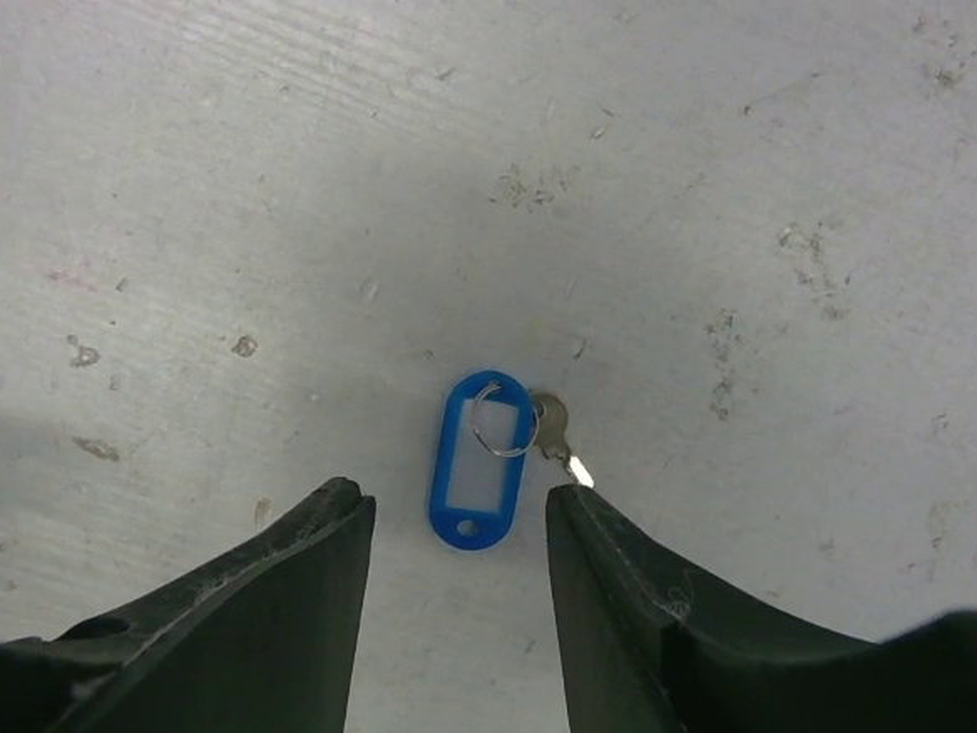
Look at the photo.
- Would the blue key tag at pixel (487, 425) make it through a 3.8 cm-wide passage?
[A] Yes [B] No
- A
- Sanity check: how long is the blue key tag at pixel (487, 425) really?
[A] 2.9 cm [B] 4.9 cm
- B
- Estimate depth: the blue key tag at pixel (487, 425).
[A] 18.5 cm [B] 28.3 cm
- A
